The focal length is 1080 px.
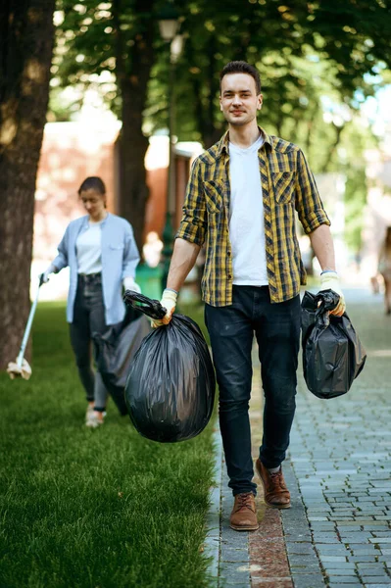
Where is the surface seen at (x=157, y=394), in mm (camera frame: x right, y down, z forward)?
(-175, 461, 4945)

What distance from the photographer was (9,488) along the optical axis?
578 cm

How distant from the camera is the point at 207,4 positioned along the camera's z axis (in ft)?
50.3

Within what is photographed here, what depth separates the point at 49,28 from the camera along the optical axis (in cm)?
1119

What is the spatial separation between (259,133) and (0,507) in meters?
2.25

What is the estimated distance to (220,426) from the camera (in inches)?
207

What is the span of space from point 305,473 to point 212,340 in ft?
4.79

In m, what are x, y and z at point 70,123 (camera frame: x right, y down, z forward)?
(-3.68, -4.99, 31.61)

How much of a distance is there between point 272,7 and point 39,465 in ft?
32.0

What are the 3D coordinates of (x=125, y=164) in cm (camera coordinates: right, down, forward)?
(-108, -201, 1667)

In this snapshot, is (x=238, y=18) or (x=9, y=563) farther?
(x=238, y=18)

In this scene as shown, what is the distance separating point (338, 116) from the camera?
30.3 m

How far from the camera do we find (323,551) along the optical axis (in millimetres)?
4660

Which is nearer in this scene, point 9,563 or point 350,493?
point 9,563

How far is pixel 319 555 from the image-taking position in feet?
15.1

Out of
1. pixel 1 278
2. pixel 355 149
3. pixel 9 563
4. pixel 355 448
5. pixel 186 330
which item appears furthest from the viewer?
pixel 355 149

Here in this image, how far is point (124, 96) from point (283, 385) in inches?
452

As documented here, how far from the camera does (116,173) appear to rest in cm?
2639

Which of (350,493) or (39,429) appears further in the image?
(39,429)

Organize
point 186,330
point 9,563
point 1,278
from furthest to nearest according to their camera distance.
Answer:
point 1,278 → point 186,330 → point 9,563

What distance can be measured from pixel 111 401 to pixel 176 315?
444cm

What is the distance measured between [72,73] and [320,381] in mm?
14197

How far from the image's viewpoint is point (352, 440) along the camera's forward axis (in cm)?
737
